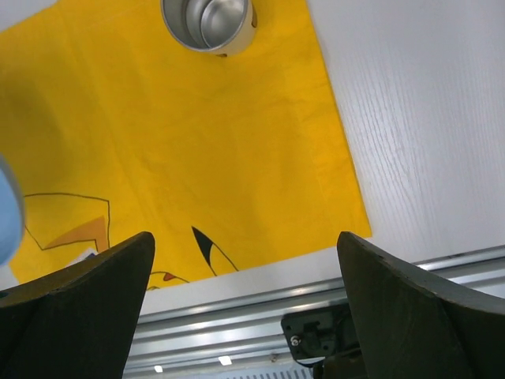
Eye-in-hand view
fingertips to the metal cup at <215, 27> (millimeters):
283
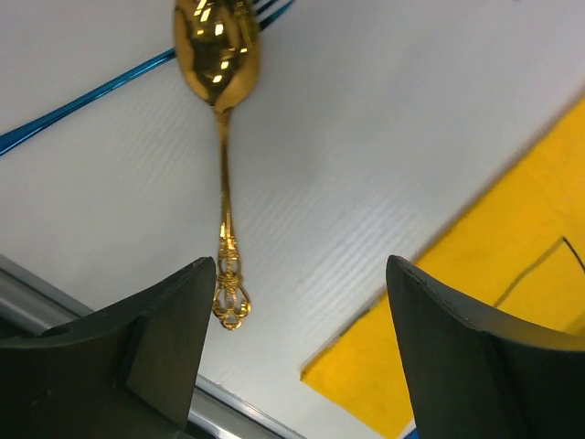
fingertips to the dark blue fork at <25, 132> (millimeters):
174
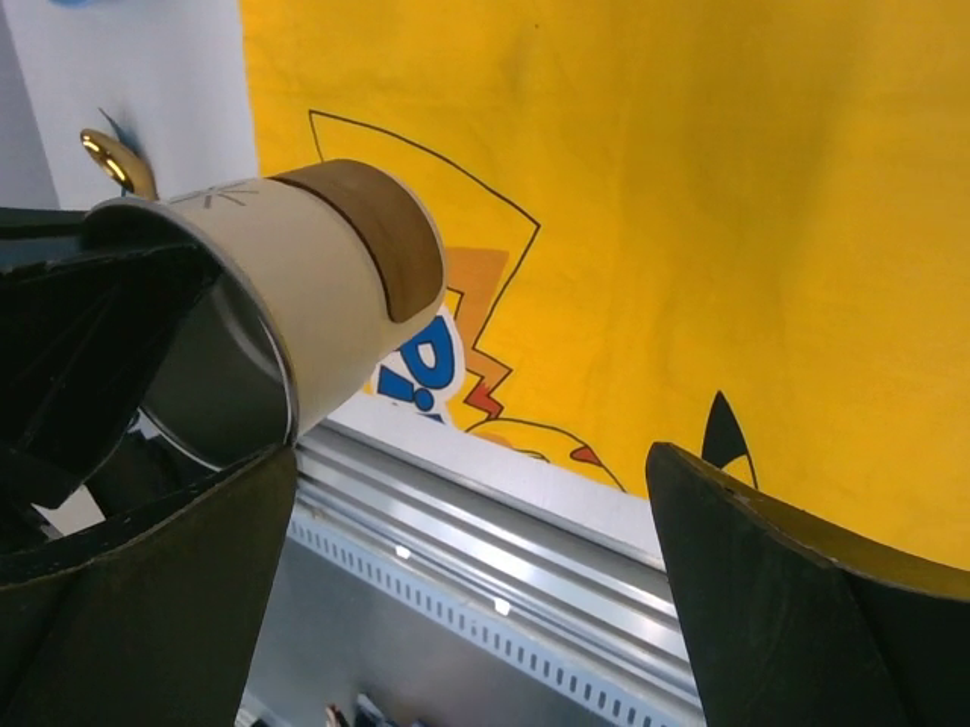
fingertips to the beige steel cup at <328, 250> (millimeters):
62
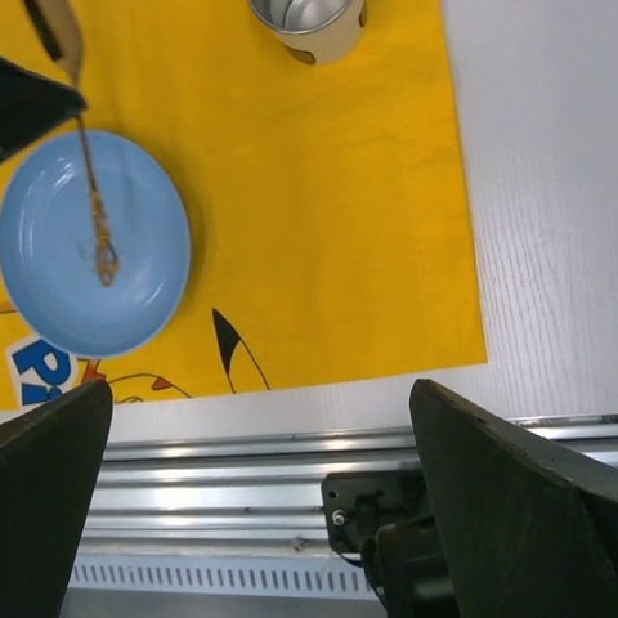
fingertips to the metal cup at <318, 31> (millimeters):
267
